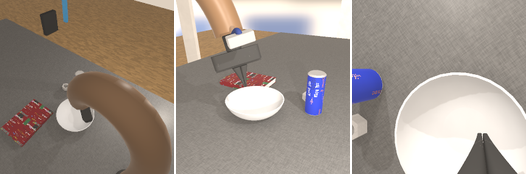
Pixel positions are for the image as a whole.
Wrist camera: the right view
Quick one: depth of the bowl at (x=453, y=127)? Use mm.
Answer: 257 millimeters
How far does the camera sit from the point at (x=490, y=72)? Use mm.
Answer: 231 millimeters
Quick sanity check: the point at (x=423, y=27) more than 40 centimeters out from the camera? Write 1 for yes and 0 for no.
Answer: 0
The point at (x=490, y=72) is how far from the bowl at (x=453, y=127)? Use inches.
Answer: 4.0 inches
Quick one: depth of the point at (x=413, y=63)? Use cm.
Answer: 27.6 centimeters
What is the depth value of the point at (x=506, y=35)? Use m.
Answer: 0.217 meters
